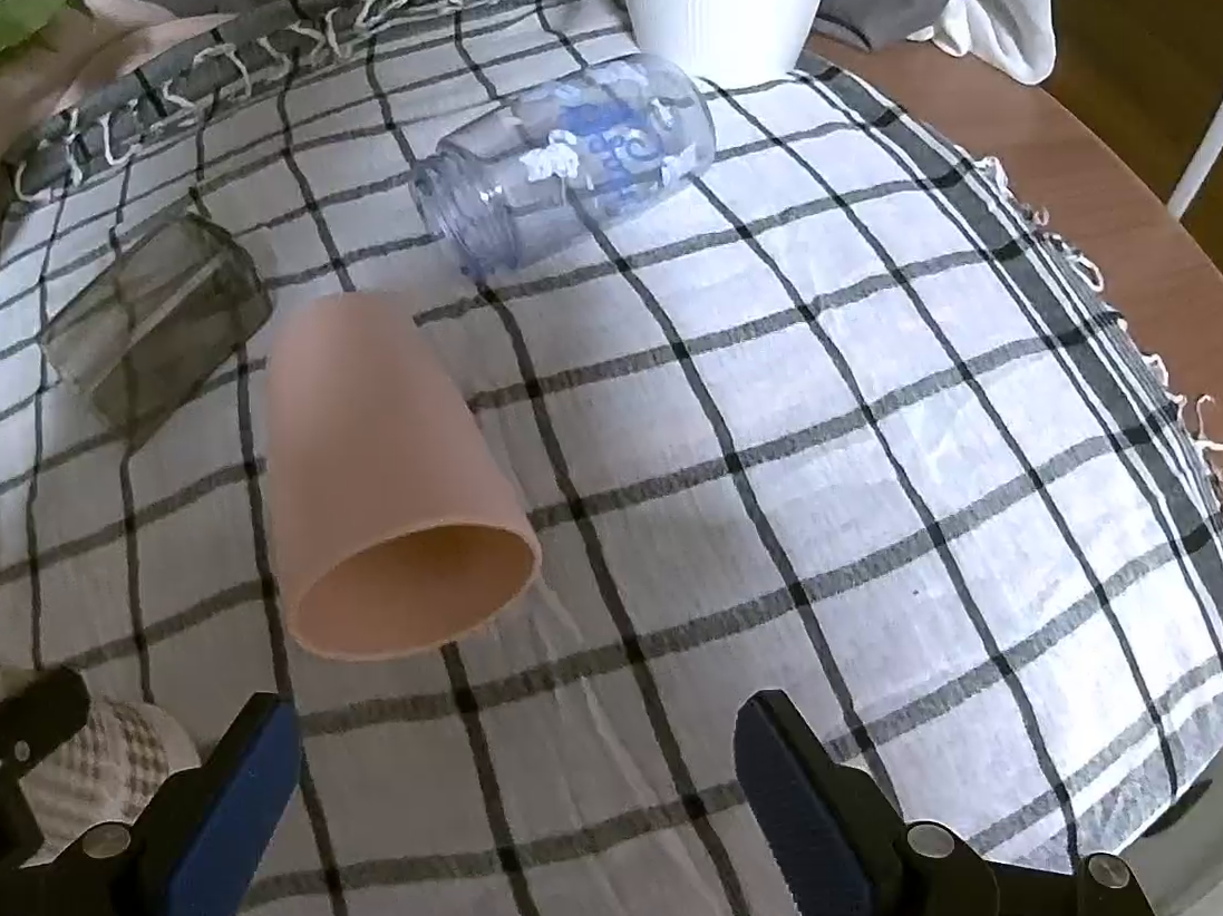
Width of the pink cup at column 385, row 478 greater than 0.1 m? no
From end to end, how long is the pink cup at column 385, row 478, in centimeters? About 12.4 cm.
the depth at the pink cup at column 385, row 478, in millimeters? The pink cup at column 385, row 478 sits about 175 mm away.
